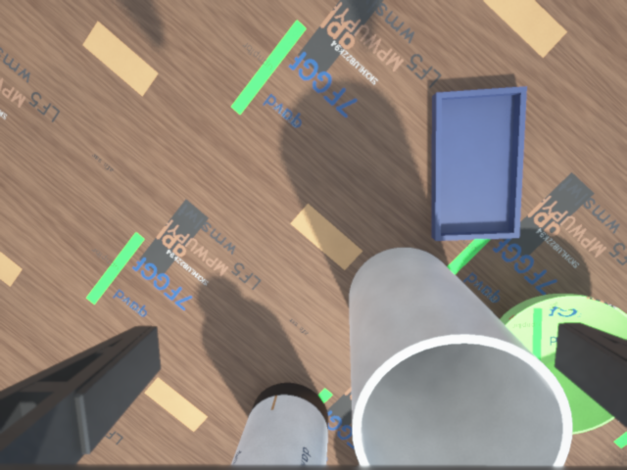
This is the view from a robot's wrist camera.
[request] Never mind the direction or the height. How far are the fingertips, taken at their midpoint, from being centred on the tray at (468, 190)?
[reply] approx. 8.8 centimetres
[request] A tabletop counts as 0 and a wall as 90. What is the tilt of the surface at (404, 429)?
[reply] approx. 90 degrees
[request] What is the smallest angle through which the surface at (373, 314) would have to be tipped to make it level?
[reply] approx. 90 degrees
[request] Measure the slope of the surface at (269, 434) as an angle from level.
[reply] approx. 90 degrees
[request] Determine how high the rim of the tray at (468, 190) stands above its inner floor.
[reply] approx. 0.8 centimetres
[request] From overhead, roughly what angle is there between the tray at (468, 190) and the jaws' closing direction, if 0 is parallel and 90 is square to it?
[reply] approx. 88 degrees
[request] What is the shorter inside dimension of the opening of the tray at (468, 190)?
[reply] approx. 4.3 centimetres
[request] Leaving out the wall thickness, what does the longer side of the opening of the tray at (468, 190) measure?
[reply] approx. 8.0 centimetres
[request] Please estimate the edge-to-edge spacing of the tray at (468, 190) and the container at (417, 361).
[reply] approx. 1.0 centimetres
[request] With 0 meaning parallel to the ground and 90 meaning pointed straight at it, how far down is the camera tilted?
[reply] approx. 78 degrees
